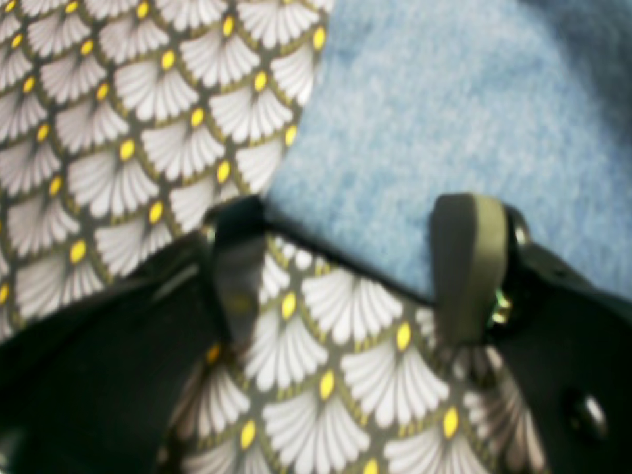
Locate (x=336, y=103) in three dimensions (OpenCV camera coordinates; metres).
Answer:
(0.008, -0.050, 0.133)

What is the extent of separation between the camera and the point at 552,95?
0.122 meters

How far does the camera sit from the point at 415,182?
12.2 cm

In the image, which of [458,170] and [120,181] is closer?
[458,170]

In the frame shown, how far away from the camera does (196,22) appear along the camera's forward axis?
0.153m

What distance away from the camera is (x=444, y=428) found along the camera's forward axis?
105 mm

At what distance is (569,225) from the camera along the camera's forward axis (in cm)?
11.1

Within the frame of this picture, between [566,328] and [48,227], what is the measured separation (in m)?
0.167

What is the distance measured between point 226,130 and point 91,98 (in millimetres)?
58

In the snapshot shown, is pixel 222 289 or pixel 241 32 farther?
pixel 241 32

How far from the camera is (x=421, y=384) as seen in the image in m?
0.109

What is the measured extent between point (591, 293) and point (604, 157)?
8.3 centimetres

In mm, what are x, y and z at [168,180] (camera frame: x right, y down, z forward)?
(-53, -21, 138)

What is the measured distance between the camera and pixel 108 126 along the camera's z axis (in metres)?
0.147

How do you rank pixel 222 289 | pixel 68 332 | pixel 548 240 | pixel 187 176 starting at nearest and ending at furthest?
pixel 68 332
pixel 222 289
pixel 548 240
pixel 187 176

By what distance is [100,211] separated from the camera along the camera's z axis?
0.457ft

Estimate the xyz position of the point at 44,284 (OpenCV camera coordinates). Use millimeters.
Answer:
(-96, 17, 137)

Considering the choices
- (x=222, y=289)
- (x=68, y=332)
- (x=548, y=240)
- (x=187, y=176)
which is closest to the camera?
(x=68, y=332)

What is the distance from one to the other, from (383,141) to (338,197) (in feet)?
0.087

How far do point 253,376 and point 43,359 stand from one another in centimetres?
7.3

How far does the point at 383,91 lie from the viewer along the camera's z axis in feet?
0.430
